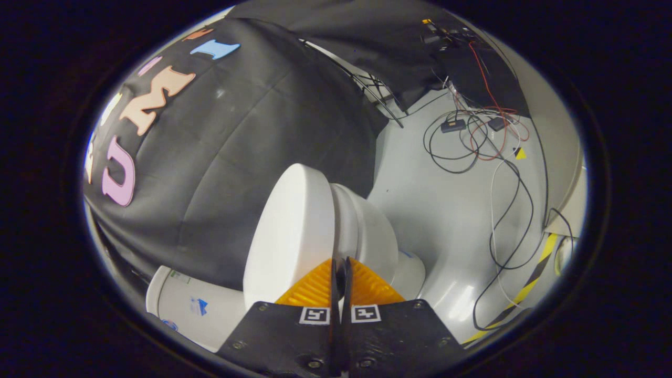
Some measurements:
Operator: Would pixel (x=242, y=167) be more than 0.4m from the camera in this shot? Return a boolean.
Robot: true
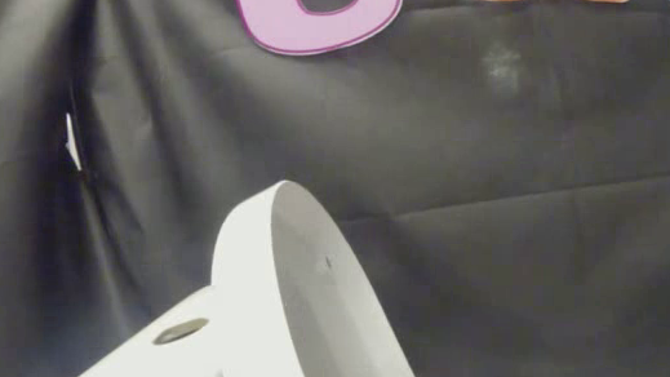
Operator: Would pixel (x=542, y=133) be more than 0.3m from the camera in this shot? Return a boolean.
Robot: true
